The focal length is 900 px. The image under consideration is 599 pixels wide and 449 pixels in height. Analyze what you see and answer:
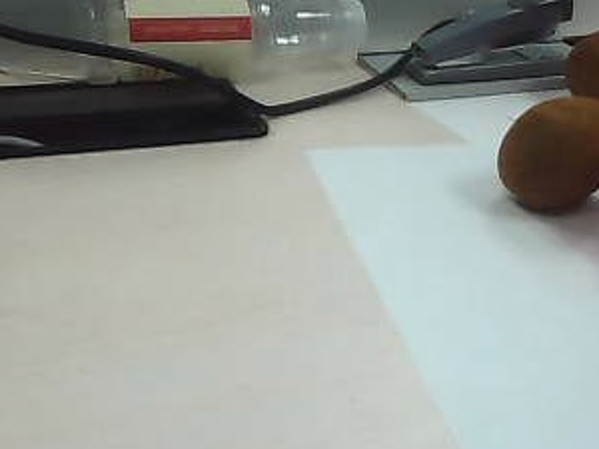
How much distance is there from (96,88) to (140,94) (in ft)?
0.105

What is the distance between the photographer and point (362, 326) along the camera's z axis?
1.276ft

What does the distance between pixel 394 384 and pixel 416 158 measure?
22.5 cm

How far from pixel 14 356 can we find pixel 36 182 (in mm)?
159

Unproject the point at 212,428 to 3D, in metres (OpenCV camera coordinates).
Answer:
(-0.032, 0.074, 0.325)

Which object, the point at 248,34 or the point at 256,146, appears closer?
the point at 256,146

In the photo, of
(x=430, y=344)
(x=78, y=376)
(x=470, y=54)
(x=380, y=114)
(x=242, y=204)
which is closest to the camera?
(x=78, y=376)

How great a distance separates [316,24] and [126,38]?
143 millimetres

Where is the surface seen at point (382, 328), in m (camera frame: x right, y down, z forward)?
(0.036, 0.045, 0.388)

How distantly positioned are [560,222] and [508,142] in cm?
5.1

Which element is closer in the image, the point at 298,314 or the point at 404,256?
the point at 298,314

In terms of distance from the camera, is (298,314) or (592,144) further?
(592,144)

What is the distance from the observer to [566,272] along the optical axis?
438 millimetres

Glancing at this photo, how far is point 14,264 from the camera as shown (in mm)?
419

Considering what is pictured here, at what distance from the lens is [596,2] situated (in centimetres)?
78.2

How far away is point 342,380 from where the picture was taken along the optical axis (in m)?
0.355

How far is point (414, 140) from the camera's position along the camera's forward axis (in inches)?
22.70

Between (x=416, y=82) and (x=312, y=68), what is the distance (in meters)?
0.078

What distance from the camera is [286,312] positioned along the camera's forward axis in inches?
15.58

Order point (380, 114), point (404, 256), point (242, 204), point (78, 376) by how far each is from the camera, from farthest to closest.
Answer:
point (380, 114) > point (242, 204) > point (404, 256) > point (78, 376)

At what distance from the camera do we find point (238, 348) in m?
0.369

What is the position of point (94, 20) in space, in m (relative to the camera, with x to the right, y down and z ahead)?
(-0.130, -0.128, 0.592)

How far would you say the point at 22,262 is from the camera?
421 mm
